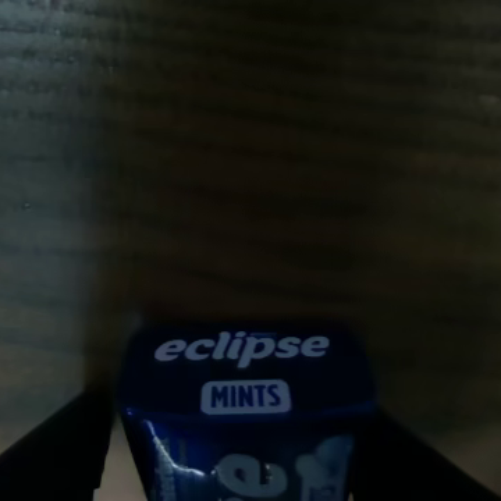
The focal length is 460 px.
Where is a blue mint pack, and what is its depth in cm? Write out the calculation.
Location: (247, 395)
Opposite edges: (120, 411), (373, 411)
Span in pixels = 373 - 120 = 253 px
Real span ≈ 3.8 cm
Distance from the camera = focal length · real span / span in pixels = 460 · 3.8 / 253 = 6.9 cm
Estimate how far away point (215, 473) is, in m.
0.07
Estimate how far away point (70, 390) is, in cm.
9.0
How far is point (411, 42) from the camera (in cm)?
6.1
